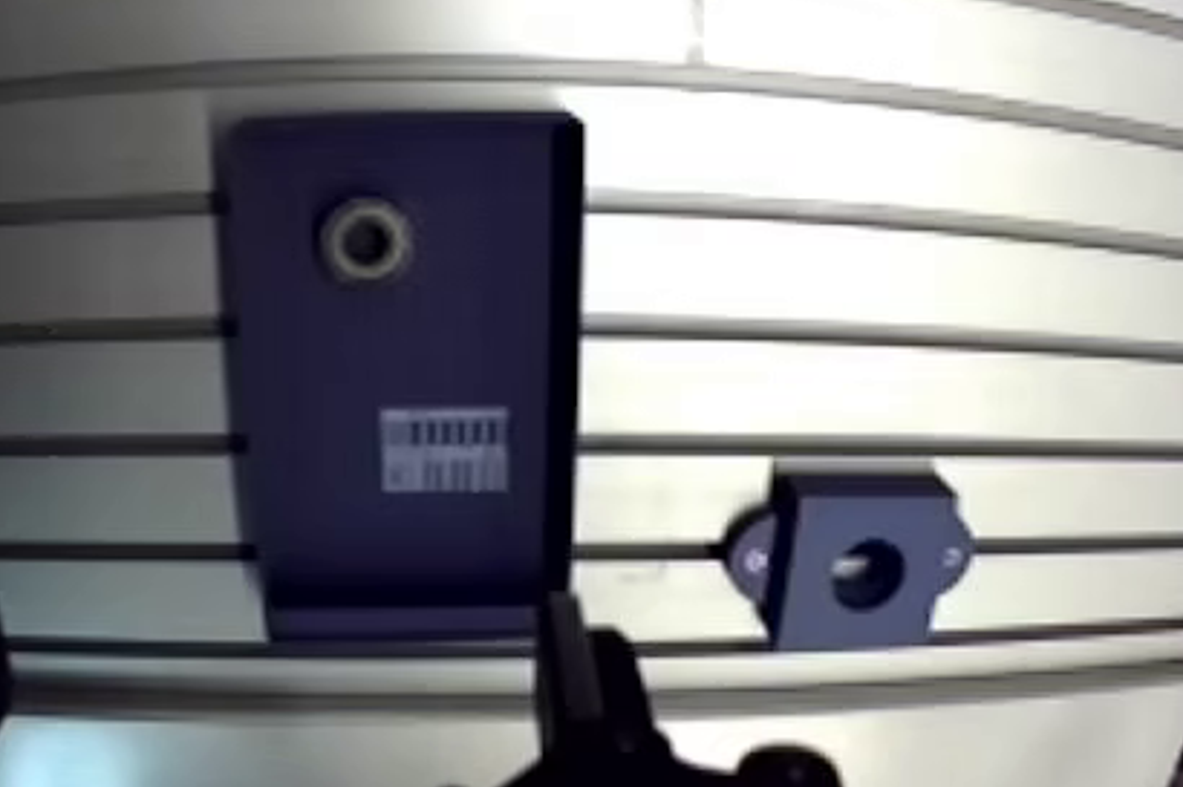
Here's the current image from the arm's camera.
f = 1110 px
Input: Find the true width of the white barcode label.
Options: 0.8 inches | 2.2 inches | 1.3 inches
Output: 1.3 inches
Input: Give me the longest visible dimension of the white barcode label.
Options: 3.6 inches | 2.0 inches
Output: 2.0 inches
